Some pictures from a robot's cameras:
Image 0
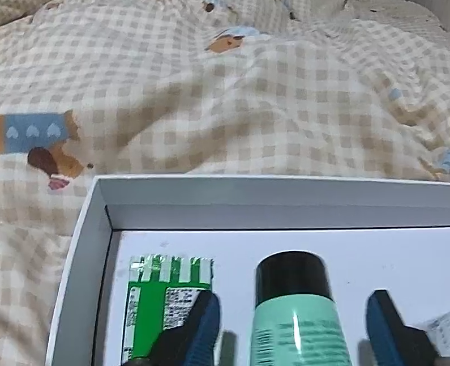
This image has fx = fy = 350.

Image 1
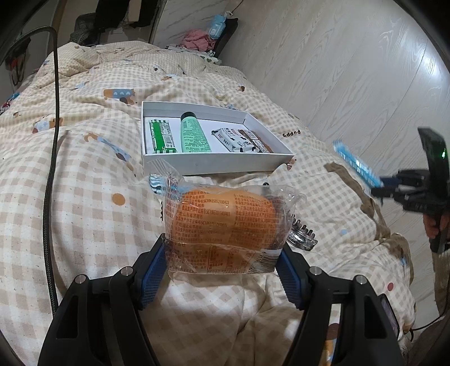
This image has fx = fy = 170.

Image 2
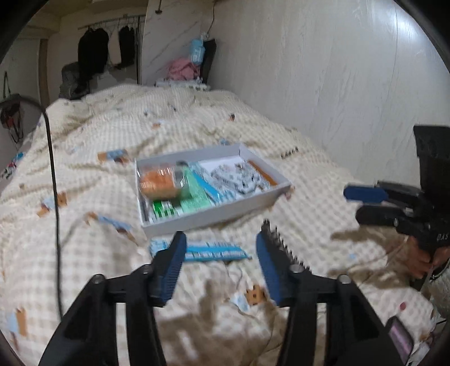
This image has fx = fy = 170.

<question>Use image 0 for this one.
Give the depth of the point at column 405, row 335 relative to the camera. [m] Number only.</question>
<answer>0.080</answer>
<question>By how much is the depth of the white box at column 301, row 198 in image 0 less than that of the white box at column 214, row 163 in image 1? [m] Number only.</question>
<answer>0.061</answer>
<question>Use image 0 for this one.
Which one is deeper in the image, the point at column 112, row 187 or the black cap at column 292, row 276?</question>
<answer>point at column 112, row 187</answer>
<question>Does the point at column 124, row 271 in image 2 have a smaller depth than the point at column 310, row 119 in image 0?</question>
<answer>Yes.</answer>
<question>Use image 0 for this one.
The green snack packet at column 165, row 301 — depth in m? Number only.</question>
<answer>0.147</answer>
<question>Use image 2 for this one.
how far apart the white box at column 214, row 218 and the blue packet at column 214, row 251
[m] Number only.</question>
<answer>0.054</answer>
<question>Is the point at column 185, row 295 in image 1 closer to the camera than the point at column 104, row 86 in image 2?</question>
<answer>Yes.</answer>
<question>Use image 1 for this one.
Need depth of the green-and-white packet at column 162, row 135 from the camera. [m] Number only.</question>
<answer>0.263</answer>
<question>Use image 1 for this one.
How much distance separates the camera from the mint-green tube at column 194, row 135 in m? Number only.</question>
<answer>0.281</answer>
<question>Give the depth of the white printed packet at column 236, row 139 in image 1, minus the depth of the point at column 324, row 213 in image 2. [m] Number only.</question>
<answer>0.078</answer>
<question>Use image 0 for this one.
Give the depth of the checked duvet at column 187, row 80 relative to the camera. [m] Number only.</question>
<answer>0.198</answer>
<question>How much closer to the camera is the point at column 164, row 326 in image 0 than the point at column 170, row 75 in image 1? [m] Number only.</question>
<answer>0.273</answer>
